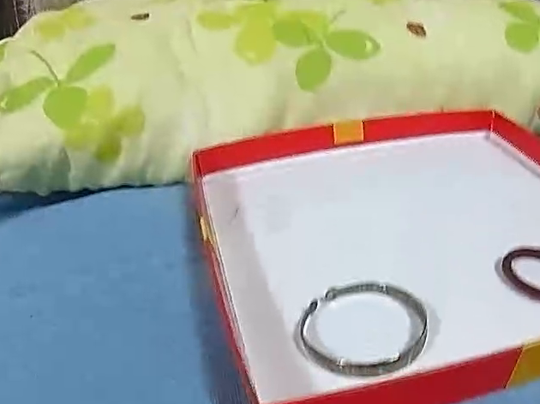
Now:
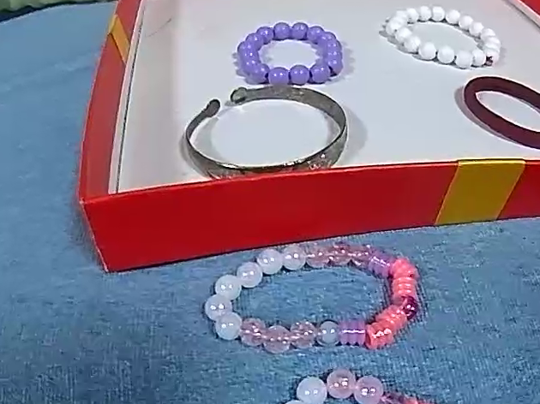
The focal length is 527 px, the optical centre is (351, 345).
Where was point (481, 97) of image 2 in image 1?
[515, 266]
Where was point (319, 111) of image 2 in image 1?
[398, 303]
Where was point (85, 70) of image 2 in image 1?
[176, 265]
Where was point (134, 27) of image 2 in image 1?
[210, 220]
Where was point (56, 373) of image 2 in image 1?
out of view
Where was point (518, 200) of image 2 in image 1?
out of view
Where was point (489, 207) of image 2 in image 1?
out of view
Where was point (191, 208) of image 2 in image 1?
out of view
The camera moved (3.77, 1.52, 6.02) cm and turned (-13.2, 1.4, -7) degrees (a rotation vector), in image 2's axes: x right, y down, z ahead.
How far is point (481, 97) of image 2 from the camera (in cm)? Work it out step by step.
In image 1: (515, 266)
Lens distortion: too large to triangulate
Depth by eye ≈ 22.5 cm
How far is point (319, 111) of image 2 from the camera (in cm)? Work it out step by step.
In image 1: (398, 303)
Lens distortion: too large to triangulate
Depth by eye ≈ 20.6 cm
